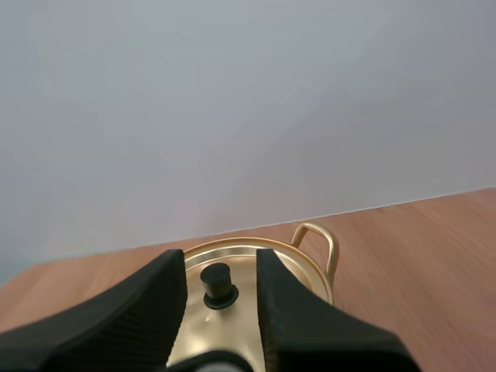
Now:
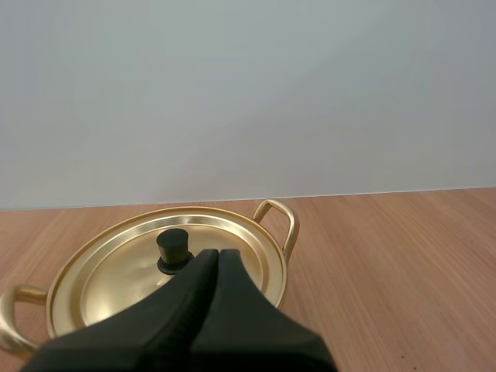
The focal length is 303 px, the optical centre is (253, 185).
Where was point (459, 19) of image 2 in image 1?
[476, 14]
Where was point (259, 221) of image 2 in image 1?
[297, 245]
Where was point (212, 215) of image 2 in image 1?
[251, 245]
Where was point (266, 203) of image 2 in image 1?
[303, 226]
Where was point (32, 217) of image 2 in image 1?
[86, 264]
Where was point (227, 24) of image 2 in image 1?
[242, 60]
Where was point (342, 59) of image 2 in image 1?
[359, 73]
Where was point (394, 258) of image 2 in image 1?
[446, 268]
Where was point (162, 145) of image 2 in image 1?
[195, 181]
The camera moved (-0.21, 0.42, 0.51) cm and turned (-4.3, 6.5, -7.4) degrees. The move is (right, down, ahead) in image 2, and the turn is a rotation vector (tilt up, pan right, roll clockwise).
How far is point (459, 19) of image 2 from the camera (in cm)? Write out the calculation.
Same point in image 1: (476, 14)
Lens distortion: small
With the camera's turn undone = (476, 14) rotated by (4.3, -6.5, 7.4) degrees = (455, 25)
Shift in y = 25 − 19 = 6 px, too small to triangulate
Estimated depth ≈ 36.2 cm
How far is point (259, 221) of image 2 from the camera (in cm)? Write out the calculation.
Same point in image 1: (297, 245)
Lens distortion: small
With the camera's turn undone = (297, 245) rotated by (4.3, -6.5, 7.4) degrees = (256, 224)
Shift in x = 256 − 259 = -3 px, too small to triangulate
Estimated depth ≈ 27.7 cm
